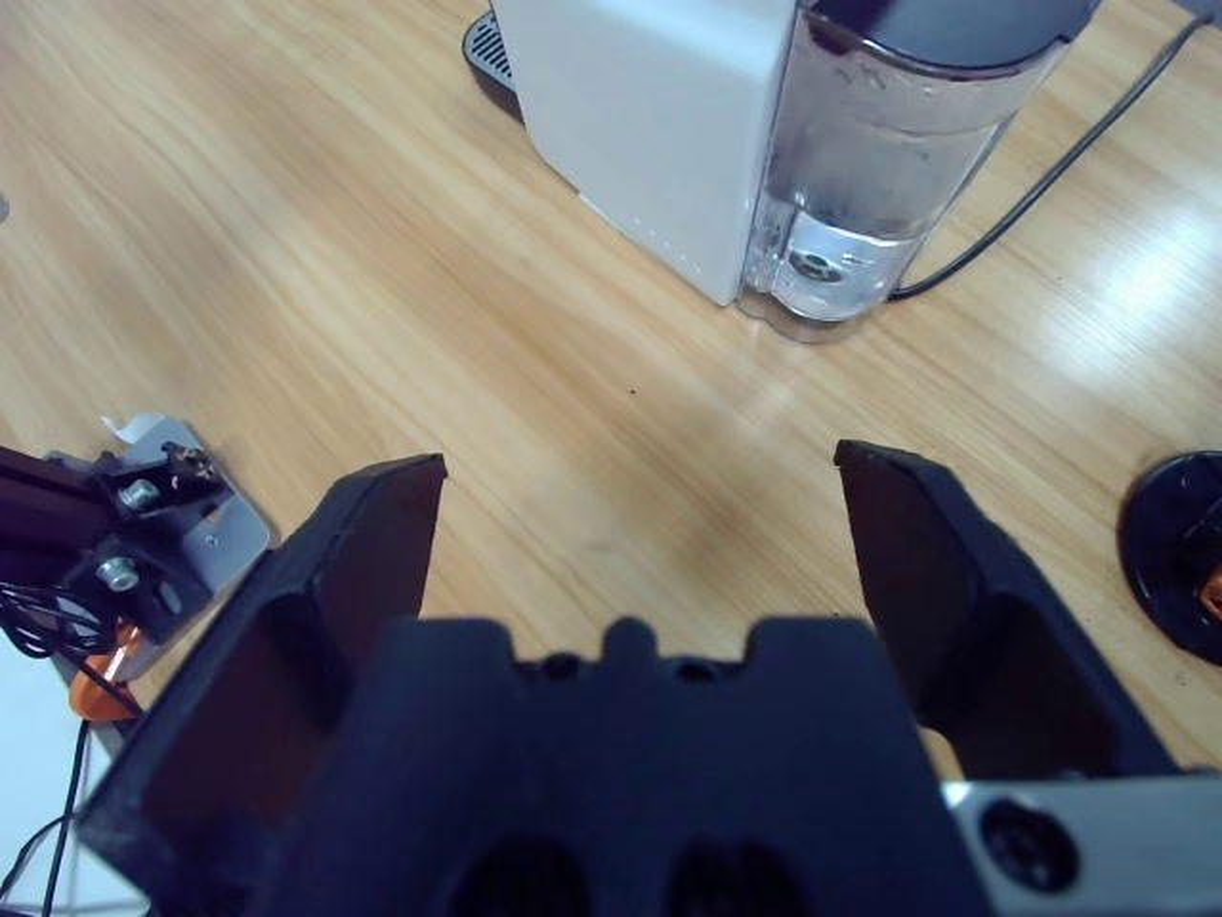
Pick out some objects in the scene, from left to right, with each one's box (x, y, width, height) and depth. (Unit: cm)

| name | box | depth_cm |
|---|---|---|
| metal bracket | [53, 415, 220, 267] | 30.6 |
| white coffee machine | [468, 0, 630, 329] | 22.7 |
| black round base | [1117, 451, 105, 214] | 27.7 |

